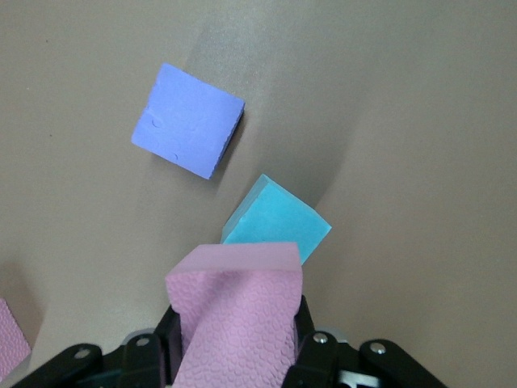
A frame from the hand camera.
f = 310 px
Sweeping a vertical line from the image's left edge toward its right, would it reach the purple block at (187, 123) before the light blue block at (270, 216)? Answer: Yes
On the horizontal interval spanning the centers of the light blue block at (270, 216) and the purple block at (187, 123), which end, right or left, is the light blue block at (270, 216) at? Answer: Right
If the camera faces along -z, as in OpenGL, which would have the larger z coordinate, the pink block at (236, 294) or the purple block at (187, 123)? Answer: The pink block
